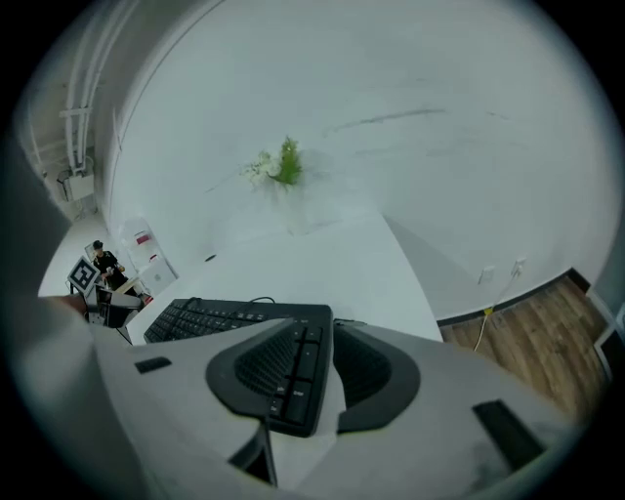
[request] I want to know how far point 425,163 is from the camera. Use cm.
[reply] Close to 36.2 cm.
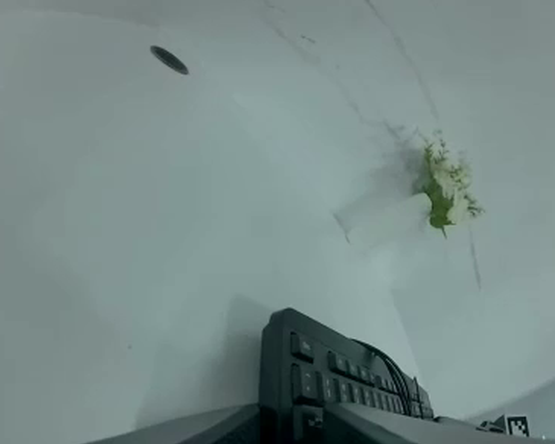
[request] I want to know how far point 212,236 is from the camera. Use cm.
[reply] Close to 17.7 cm.
